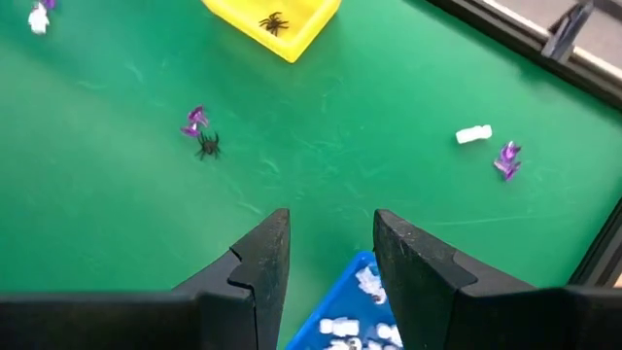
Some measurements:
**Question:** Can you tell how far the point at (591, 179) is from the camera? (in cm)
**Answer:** The camera is 30.8 cm from the point at (591, 179).

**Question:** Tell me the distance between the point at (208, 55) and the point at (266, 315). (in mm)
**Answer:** Approximately 356 mm.

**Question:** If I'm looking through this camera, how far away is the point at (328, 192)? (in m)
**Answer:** I'd say 0.324 m.

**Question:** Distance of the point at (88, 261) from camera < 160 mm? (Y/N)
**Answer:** N

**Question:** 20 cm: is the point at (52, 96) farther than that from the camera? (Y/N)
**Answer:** Y

